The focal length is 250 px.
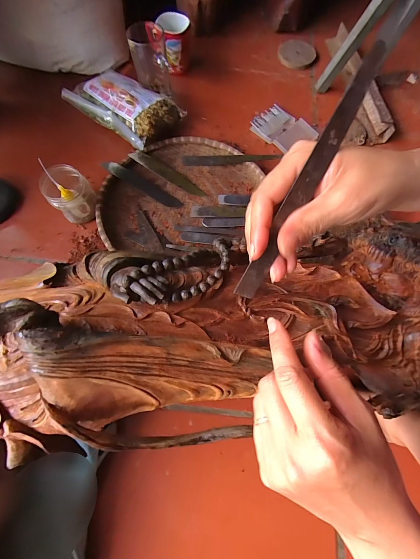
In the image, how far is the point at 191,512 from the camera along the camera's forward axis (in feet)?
1.29

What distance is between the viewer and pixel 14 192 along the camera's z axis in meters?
0.52

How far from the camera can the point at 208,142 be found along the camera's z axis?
0.56m

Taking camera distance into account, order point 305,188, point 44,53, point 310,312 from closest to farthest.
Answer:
point 305,188, point 310,312, point 44,53

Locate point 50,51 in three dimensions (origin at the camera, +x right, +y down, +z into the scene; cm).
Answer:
(-37.7, -53.9, 59.8)

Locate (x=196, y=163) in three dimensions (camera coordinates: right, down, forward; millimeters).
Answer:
(-30, -256, 560)

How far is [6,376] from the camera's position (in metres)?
0.20

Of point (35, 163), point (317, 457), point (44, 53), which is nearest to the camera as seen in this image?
point (317, 457)

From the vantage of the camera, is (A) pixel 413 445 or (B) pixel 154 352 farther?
(A) pixel 413 445

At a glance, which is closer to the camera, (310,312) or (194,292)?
(194,292)

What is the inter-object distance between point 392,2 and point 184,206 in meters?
0.56

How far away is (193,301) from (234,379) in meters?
0.07

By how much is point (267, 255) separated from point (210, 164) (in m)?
0.43

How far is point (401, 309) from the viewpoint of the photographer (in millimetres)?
276

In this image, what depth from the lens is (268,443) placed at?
0.535ft

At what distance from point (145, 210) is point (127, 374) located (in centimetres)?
39.8

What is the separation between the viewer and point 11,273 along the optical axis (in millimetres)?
475

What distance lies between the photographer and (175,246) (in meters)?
0.48

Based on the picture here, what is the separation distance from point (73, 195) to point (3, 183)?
0.722ft

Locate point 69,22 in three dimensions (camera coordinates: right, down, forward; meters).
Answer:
(-0.311, -0.570, 0.561)

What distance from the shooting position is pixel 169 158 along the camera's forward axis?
0.56 meters

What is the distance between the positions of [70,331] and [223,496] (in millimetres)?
415

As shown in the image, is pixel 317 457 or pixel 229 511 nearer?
pixel 317 457
